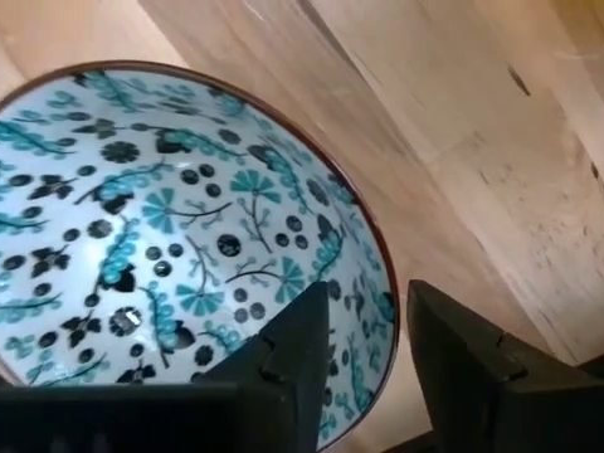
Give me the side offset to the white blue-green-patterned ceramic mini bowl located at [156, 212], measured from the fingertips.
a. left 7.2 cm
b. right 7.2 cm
a
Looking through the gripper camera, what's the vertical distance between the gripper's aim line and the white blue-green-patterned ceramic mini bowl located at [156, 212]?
up 1.1 cm
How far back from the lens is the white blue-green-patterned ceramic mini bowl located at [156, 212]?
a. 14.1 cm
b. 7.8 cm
a
